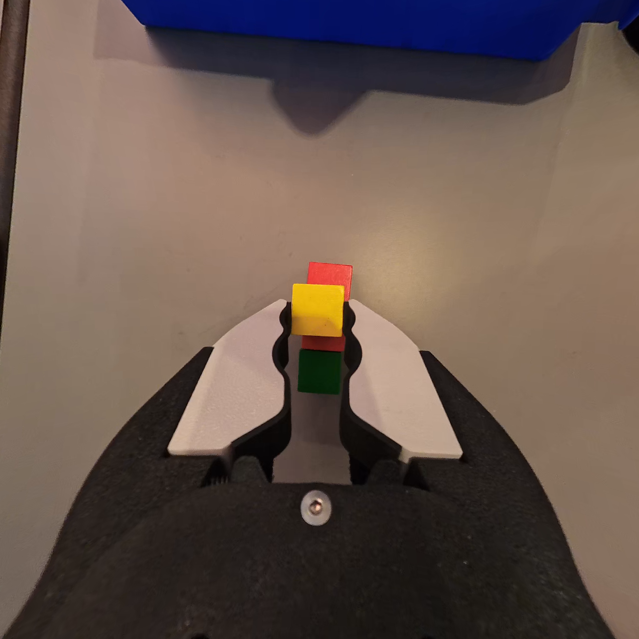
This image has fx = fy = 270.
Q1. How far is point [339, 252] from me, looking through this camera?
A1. 7.0 inches

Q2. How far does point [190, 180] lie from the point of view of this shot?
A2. 7.3 inches

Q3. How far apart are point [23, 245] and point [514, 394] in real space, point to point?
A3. 14.2 inches

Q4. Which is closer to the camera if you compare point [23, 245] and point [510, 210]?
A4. point [510, 210]

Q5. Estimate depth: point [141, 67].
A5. 7.4 inches

